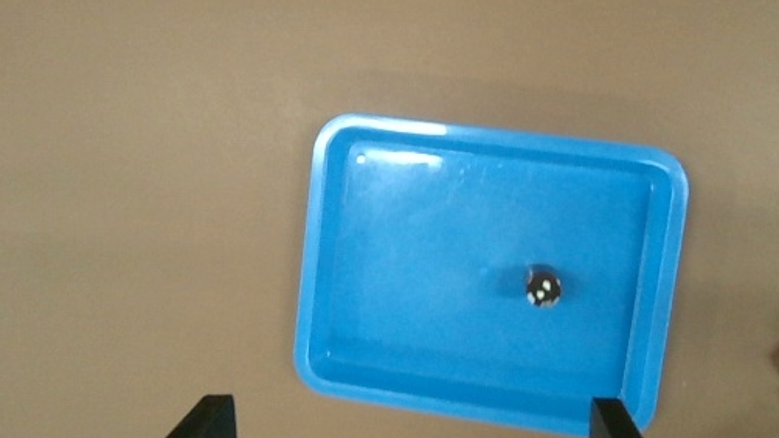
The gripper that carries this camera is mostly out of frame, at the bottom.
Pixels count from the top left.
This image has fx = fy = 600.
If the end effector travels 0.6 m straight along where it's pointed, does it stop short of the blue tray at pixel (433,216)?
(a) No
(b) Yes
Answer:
(a)
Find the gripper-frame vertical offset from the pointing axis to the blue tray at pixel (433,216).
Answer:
Up: 0.014 m.
